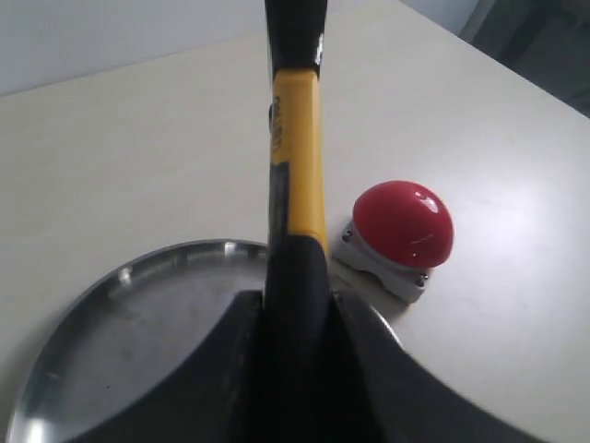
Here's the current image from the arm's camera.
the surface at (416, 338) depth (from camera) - 0.37 metres
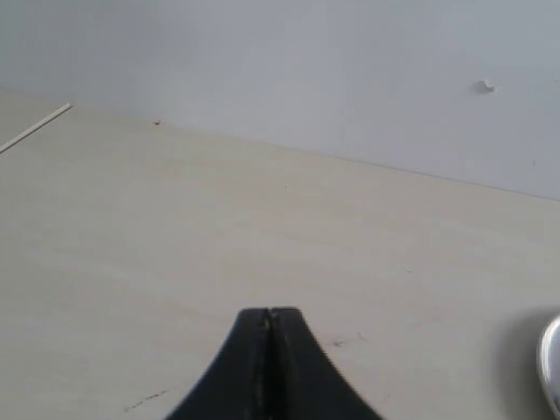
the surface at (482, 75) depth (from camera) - 0.63 metres
